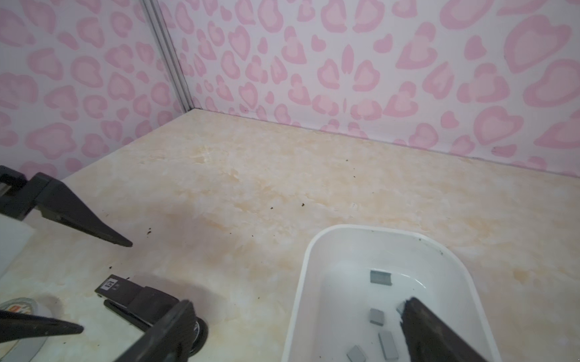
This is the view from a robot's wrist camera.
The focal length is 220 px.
Prompt: The staples at (388, 344) are how far from the camera? In cm, please. Number only.
Response: 22.3

Prompt: Camera distance of the tray at (325, 239)? In cm, please. Number only.
Response: 26.6

Prompt: Estimate the distance between the camera and the spot at pixel (397, 289). In cm, please. Number only.
Response: 26.6

Prompt: which is deeper the spot at pixel (495, 187) or the spot at pixel (236, 20)
Response: spot at pixel (236, 20)

Prompt: Which one is more in the foreground, the spot at pixel (450, 242) or the spot at pixel (100, 71)?
Response: spot at pixel (450, 242)

Prompt: Roughly how far is the staples at (388, 344) from the tray at (325, 239) in the actual scene? In cm, please. Number only.
Response: 11.7

Prompt: Can you tell how far the spot at pixel (236, 158) is from the camera? In cm, please. Number only.
Response: 53.2

Prompt: Along the viewing direction, how far away is the spot at pixel (154, 327)? In cm, please. Number only.
Response: 7.8

